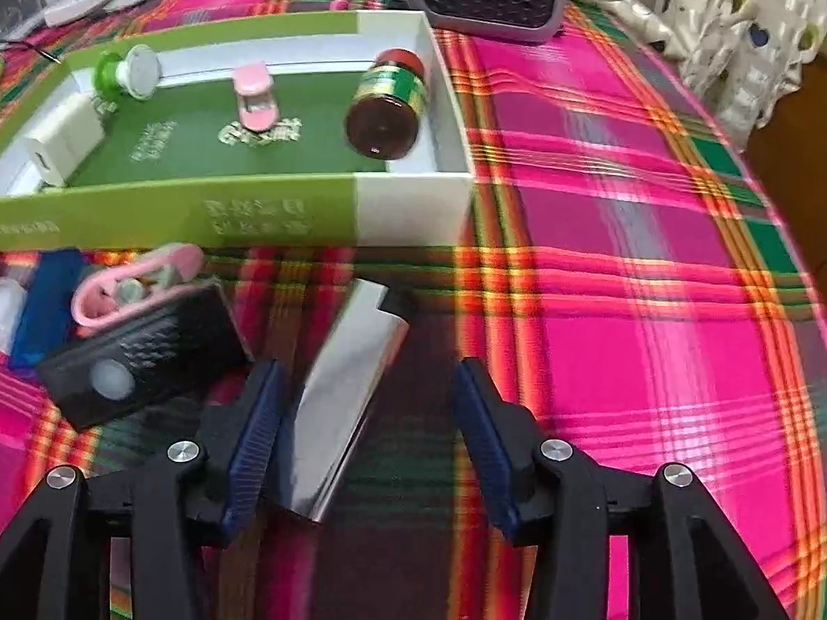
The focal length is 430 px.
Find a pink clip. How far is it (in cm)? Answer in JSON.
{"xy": [253, 97], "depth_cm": 18.2}
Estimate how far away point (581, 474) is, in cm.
6.7
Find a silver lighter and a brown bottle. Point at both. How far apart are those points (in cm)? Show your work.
Silver lighter: pixel (348, 393), depth: about 11.5 cm
Brown bottle: pixel (386, 107), depth: about 16.1 cm
Gap across the image: about 9.8 cm
Depth gap = 16.1 - 11.5 = 4.6 cm
Distance = sqrt(gap across the image^2 + depth gap^2) = sqrt(9.8^2 + 4.6^2) = 10.8 cm
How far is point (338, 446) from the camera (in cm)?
10.7
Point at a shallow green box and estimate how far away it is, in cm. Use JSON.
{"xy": [145, 215], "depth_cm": 13.7}
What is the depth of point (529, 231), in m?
0.159
